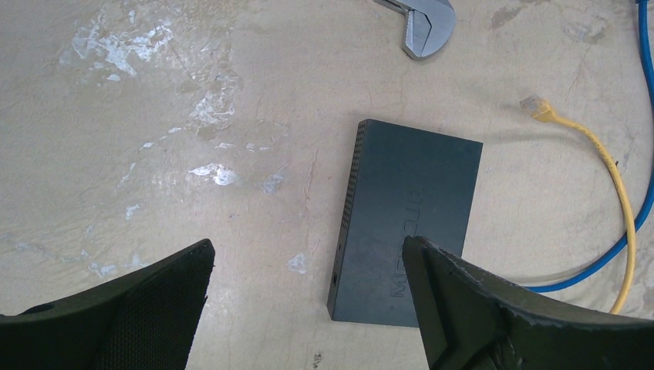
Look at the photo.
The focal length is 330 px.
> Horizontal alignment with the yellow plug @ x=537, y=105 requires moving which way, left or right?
right
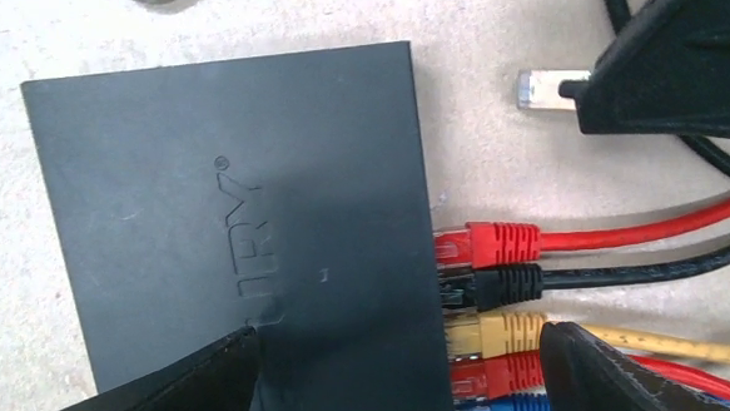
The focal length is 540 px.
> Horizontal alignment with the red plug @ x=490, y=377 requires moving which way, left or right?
right
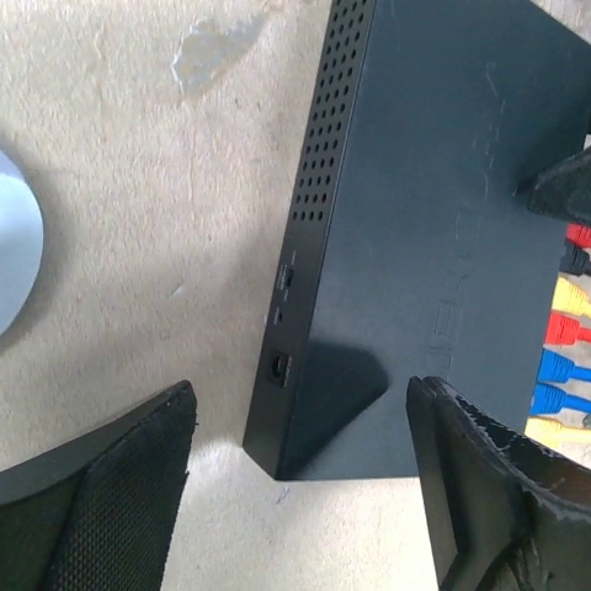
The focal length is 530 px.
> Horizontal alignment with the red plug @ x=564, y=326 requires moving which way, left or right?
right
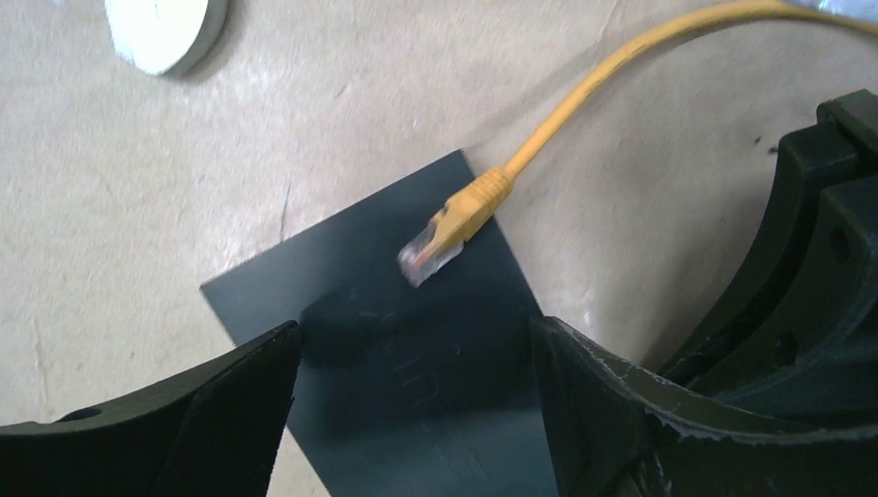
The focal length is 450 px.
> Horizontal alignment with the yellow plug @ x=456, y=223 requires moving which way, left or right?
right
